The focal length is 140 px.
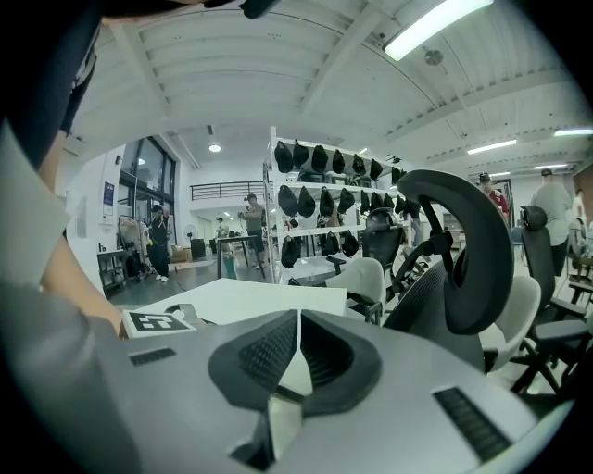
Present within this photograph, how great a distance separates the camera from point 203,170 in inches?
199.27

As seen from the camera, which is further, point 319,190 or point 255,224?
point 255,224

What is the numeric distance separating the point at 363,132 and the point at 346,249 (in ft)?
8.04

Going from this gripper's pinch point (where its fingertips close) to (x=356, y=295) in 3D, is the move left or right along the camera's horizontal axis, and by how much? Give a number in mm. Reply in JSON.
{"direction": "right", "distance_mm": 434}

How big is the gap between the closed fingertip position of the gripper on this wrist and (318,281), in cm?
120.4

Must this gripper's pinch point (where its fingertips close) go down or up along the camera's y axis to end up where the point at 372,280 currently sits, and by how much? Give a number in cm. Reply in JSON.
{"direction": "down", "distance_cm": 23.1}

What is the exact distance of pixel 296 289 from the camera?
26.17 inches

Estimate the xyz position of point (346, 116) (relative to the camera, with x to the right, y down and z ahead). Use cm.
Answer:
(80.0, -208.5, 186.3)

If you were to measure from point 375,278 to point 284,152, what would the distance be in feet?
3.90

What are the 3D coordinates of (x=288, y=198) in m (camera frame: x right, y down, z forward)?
(-0.082, -0.314, 1.072)

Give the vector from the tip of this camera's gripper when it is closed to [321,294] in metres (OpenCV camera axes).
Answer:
(0.104, 0.195, 0.479)

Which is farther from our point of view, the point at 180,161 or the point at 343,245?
the point at 180,161

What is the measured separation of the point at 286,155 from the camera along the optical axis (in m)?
1.06

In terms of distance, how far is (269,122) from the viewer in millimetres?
1677

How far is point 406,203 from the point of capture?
5.571 ft

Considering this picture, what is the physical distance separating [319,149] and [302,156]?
18.3cm

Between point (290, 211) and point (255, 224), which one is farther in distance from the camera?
point (255, 224)

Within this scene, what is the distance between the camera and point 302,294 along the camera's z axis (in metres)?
0.61

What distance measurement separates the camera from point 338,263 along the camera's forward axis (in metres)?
1.25

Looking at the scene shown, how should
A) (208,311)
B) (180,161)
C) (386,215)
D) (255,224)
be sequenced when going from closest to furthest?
1. (208,311)
2. (386,215)
3. (255,224)
4. (180,161)

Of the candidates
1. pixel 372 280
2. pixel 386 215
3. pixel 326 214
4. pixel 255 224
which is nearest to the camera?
pixel 372 280

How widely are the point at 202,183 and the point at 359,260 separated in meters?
6.64

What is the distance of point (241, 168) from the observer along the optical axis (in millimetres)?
5493

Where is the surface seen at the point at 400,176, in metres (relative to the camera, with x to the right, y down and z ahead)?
(1.433, -0.878, 1.623)

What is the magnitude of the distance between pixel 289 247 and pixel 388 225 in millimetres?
788

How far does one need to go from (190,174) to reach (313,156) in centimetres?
652.0

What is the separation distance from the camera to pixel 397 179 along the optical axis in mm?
1626
